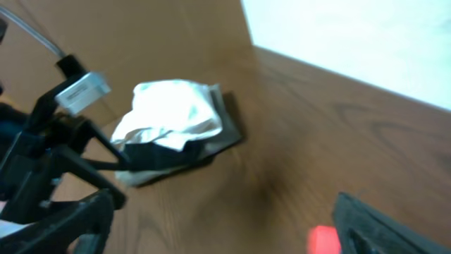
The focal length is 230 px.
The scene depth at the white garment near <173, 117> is 0.47m.
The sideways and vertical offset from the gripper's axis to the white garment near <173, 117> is 0.11m to the left and 0.11m down.
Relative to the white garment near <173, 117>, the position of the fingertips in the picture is lower.
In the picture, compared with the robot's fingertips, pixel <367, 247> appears lower.
